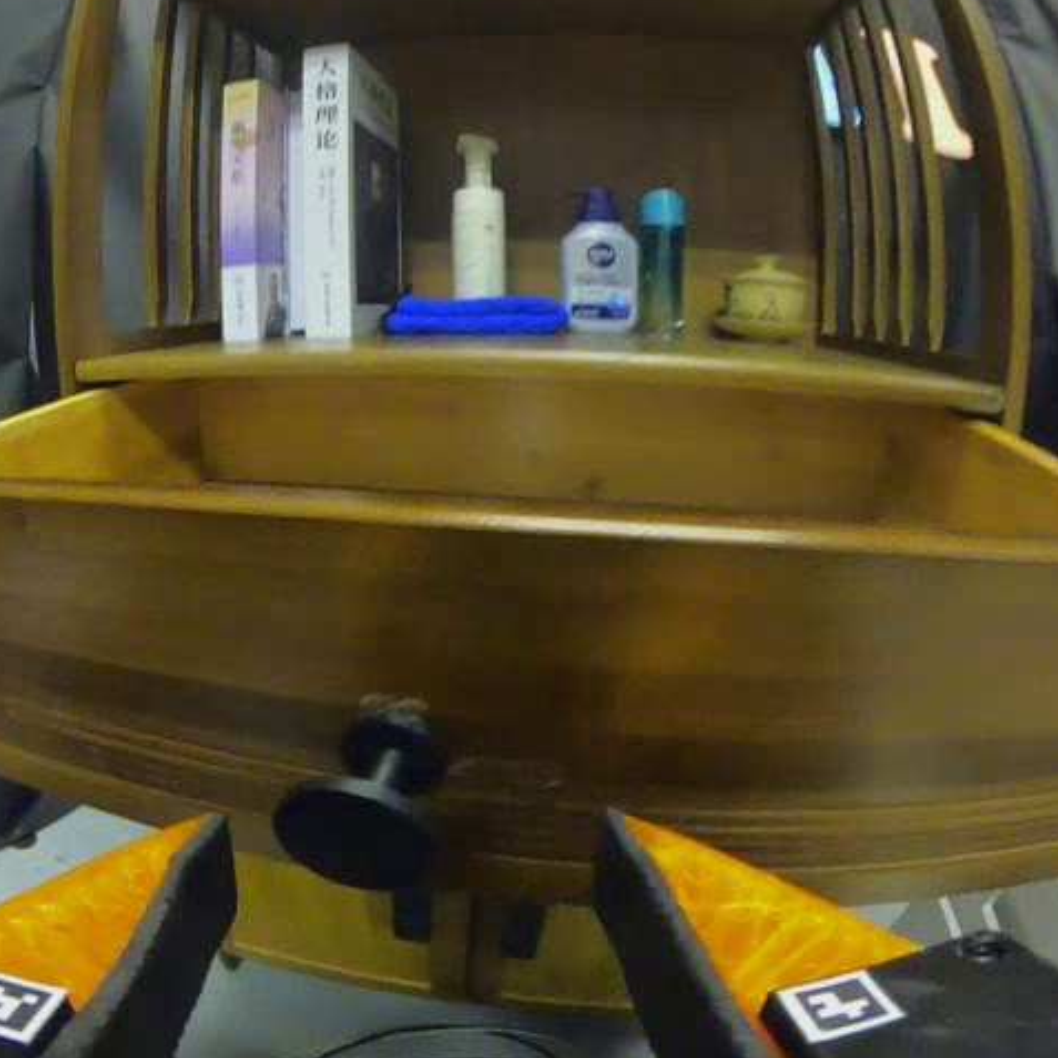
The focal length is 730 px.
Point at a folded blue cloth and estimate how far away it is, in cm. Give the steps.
Position in the image: (475, 313)
Edge pixels: (387, 317), (568, 317)
Size in the image = 568 - 387 = 181 px
Physical size ~ 13.8 cm
Distance from the camera = focal length * physical size / size in the image = 730 * 13.8 / 181 = 55.7 cm
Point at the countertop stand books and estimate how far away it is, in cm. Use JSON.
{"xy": [313, 194], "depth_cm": 47.0}
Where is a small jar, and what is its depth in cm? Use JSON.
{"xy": [764, 300], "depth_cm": 52.9}
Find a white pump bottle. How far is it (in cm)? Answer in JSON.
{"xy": [477, 222], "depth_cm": 55.2}
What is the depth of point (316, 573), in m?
0.169
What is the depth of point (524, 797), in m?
0.187
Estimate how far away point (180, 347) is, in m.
0.493
